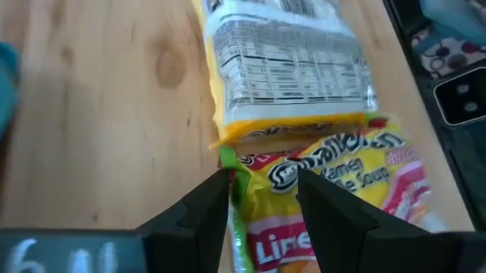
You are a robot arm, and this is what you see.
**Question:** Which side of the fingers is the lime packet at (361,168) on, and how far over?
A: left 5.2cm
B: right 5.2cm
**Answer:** B

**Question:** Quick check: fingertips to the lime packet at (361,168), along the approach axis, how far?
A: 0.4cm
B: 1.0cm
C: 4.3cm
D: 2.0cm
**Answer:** D

